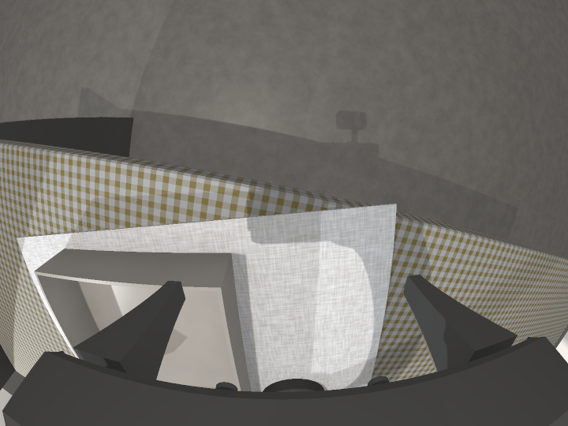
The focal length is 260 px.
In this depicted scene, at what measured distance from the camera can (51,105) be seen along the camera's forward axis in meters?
0.860

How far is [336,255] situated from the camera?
0.782 feet

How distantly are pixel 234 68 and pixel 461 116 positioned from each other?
40.56 inches

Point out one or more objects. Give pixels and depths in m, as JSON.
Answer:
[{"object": "bin", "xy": [195, 323], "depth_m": 0.255}]

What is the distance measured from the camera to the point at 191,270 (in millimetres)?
201

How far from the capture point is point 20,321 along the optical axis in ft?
0.885

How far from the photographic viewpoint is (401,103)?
3.140 feet

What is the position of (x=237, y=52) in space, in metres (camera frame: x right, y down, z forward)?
(-0.179, -0.623, 0.874)

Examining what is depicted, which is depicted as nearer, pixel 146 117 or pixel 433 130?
pixel 146 117

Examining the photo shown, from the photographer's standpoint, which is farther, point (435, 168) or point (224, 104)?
point (435, 168)

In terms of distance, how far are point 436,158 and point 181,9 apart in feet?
4.224

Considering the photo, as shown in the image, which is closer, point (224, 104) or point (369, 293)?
point (369, 293)

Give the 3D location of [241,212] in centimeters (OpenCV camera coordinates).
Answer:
(-3.7, 0.0, 22.4)

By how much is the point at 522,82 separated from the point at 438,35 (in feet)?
2.138

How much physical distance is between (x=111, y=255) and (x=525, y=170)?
6.029ft

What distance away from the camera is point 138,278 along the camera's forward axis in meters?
0.185

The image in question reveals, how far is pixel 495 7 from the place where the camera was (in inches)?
30.14

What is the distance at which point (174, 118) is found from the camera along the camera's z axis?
0.943 metres
